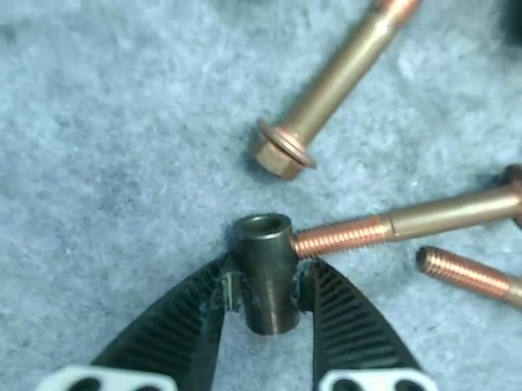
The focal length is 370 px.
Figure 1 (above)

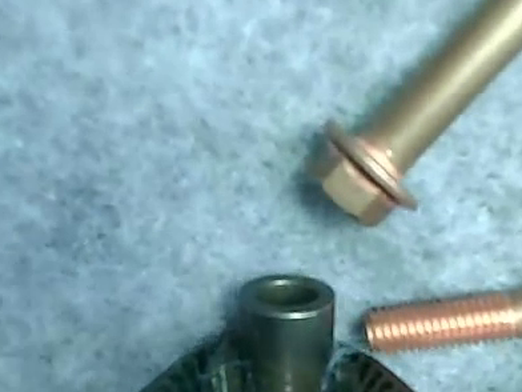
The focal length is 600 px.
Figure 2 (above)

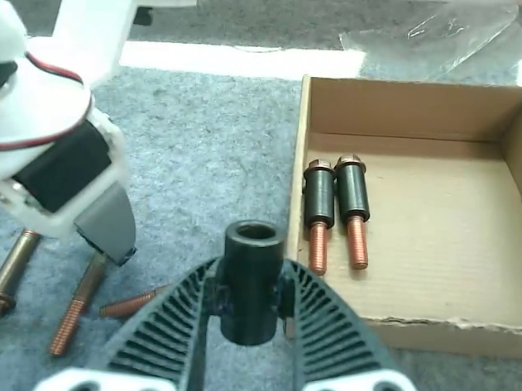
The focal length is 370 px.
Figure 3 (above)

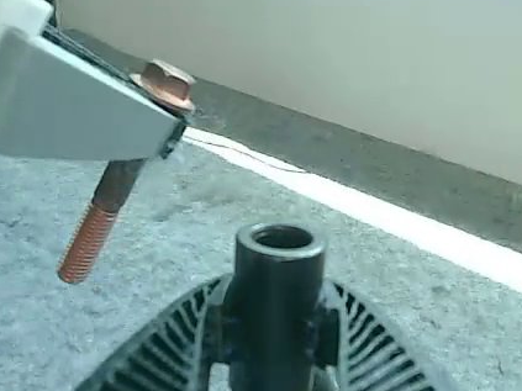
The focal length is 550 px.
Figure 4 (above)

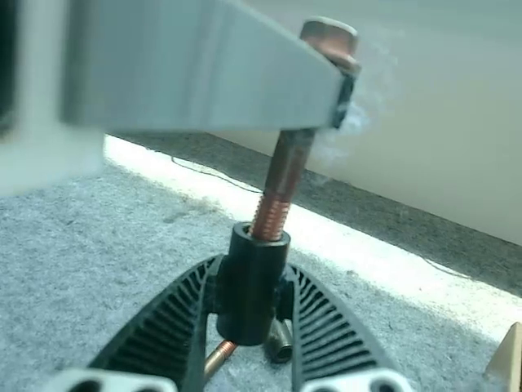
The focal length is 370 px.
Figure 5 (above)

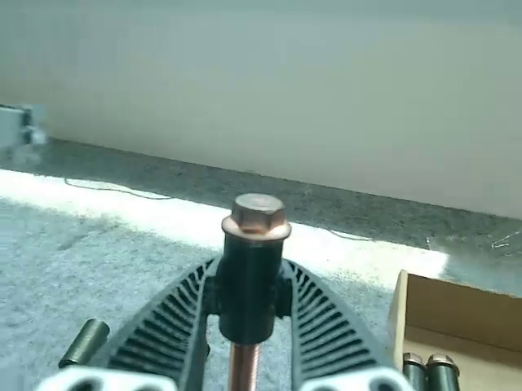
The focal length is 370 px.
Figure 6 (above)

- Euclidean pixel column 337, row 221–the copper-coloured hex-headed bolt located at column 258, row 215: 0.322 m
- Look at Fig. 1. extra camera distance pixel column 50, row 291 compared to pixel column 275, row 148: 0.031 m
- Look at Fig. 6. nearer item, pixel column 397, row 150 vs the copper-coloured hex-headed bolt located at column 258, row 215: the copper-coloured hex-headed bolt located at column 258, row 215
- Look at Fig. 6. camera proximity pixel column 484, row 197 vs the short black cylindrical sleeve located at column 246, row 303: the short black cylindrical sleeve located at column 246, row 303
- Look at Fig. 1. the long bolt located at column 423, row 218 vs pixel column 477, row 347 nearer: the long bolt located at column 423, row 218
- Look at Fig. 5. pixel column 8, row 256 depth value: 0.311 m
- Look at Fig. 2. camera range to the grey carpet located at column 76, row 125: 0.110 m
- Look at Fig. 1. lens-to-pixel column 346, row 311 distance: 0.097 m
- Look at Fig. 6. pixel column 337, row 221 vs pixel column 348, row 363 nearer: pixel column 348, row 363
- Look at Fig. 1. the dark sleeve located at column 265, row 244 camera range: 0.101 m
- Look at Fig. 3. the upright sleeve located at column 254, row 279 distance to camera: 0.112 m
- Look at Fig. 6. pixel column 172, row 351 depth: 0.084 m
